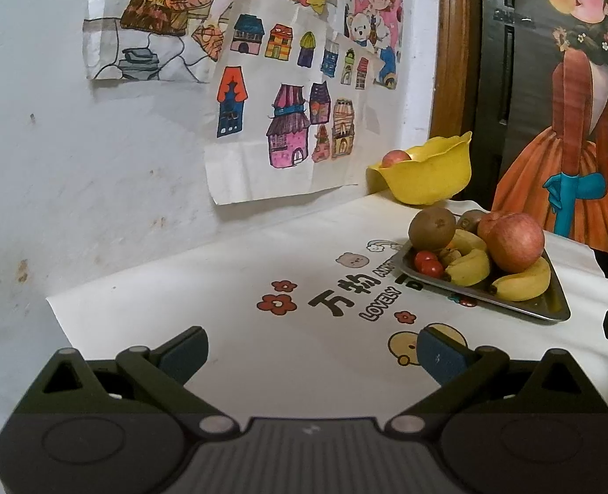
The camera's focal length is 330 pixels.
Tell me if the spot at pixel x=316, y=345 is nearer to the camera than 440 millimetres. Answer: Yes.
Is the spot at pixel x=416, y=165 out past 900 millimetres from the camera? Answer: No.
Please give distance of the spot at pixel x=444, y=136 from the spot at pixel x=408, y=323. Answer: 615 millimetres.
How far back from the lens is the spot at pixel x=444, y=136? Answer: 702 millimetres.
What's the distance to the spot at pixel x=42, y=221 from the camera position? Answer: 201 millimetres.
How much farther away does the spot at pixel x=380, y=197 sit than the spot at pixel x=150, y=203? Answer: 350 millimetres.
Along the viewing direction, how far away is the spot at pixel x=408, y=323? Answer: 247 millimetres.
